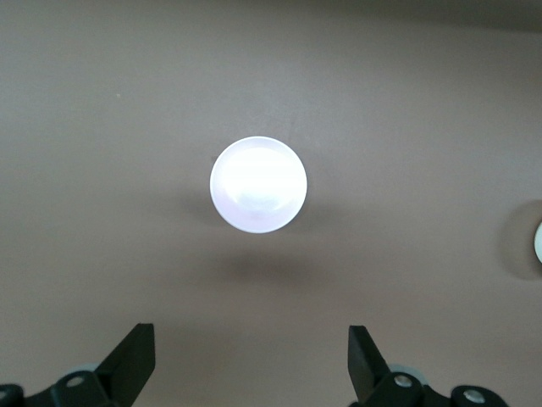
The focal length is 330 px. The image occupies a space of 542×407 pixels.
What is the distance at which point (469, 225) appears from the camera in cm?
46.0

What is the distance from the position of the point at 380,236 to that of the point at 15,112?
52.2 centimetres

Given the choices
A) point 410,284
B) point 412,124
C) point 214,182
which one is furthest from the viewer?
point 410,284

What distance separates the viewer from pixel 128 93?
0.431m

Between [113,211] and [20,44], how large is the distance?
0.793 feet

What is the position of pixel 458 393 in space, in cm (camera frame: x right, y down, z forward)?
(5.5, 5.5, 9.7)

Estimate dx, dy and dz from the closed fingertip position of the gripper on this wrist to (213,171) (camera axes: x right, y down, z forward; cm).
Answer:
(-6.4, -10.6, 24.4)

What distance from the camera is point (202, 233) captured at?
1.504 ft

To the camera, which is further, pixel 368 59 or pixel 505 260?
pixel 505 260

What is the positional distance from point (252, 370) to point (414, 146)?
396mm

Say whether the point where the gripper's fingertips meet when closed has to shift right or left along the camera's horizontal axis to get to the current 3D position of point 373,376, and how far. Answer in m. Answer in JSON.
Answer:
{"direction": "right", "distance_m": 0.045}

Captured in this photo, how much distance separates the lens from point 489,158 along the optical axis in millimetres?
448

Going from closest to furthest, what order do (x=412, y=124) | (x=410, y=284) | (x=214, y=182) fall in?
(x=214, y=182), (x=412, y=124), (x=410, y=284)

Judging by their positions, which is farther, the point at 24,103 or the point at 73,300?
the point at 73,300

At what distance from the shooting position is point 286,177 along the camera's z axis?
444 mm

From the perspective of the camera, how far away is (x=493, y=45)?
1.405 ft

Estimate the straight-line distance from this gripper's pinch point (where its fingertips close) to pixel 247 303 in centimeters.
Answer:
31.8

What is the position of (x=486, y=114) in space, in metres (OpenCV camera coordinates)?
(0.288, -0.125, 0.440)

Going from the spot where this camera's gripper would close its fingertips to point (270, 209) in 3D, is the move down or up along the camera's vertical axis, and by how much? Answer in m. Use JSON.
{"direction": "up", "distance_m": 0.059}

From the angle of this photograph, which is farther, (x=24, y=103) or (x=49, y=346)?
(x=49, y=346)

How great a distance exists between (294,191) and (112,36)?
0.311 meters

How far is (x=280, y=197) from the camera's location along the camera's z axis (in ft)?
1.474

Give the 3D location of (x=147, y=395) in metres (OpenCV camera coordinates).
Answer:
(-0.189, 0.283, 0.489)

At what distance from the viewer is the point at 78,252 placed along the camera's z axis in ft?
1.506

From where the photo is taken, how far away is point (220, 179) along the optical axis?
1.385 feet

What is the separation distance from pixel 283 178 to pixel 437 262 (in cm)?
25.1

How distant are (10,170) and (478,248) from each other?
660mm
